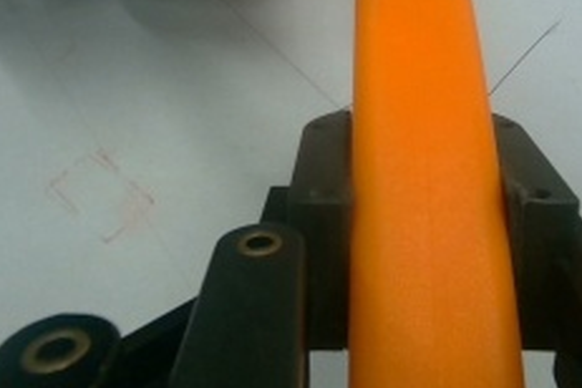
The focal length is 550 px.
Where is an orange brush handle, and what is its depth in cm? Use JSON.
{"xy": [437, 371], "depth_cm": 6.9}
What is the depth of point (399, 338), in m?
0.071
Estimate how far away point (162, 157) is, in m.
0.232
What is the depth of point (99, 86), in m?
0.261
